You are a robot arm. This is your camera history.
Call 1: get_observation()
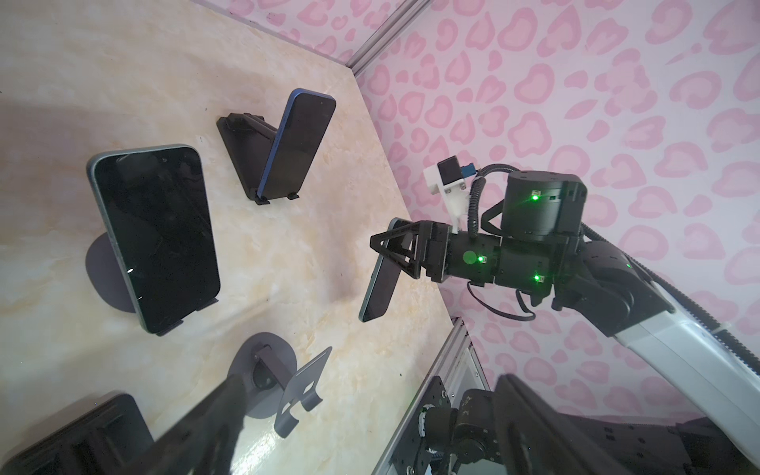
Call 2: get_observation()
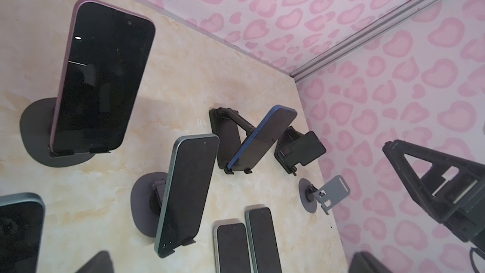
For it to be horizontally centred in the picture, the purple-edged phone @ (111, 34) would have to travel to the right.
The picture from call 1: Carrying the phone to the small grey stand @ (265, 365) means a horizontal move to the right in the frame.
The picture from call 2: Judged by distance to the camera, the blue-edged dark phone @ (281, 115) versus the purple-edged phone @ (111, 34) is farther.
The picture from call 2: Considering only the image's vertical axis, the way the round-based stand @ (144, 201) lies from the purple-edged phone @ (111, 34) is down.
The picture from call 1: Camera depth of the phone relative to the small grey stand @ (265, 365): closer.
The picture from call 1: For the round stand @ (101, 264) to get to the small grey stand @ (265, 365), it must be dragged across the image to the right.
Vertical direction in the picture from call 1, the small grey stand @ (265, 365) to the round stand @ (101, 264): up.
